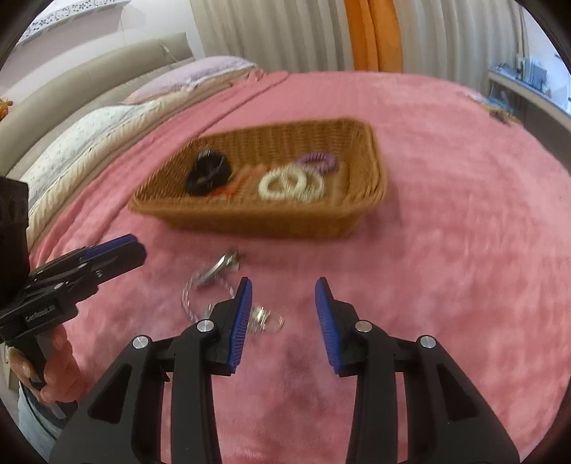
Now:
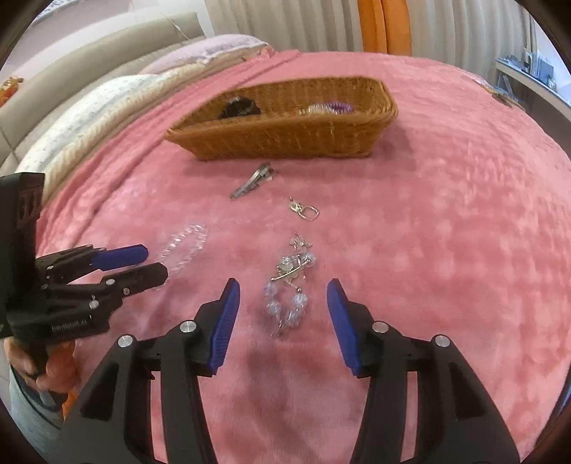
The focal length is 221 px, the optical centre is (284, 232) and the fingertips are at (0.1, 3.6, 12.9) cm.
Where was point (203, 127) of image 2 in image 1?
[166, 205]
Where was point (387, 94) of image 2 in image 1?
[375, 154]
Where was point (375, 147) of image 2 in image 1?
[359, 222]
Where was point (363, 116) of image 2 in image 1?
[340, 208]
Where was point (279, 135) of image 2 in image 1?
[246, 220]
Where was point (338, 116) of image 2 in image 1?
[310, 209]
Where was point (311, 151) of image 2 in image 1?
[283, 233]
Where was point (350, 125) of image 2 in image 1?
[324, 219]
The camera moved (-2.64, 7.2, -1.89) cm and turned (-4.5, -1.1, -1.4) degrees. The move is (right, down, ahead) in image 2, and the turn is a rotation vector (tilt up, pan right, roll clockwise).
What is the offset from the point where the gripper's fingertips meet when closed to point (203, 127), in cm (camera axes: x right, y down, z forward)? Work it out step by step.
Match in image 1: (166, 205)
Lens distortion: too large to triangulate
Estimated depth: about 21.5 cm
Right of the camera: about -9.0 cm
Down from the camera: about -11.7 cm
From the fingertips = (right, down, depth) - fingertips = (-9.0, -11.7, 21.5) - (0.1, 3.6, 12.9) = (-9.1, -15.3, 8.6) cm
Between the fingers? no
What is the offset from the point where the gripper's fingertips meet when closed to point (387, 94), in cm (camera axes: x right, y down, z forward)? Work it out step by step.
Match in image 1: (375, 154)
Lens distortion: too large to triangulate
Estimated depth: about 19.4 cm
Right of the camera: about 11.7 cm
Down from the camera: about -15.6 cm
From the fingertips = (right, down, depth) - fingertips = (11.7, -15.6, 19.4) - (0.1, 3.6, 12.9) = (11.6, -19.2, 6.5) cm
Between the fingers? no
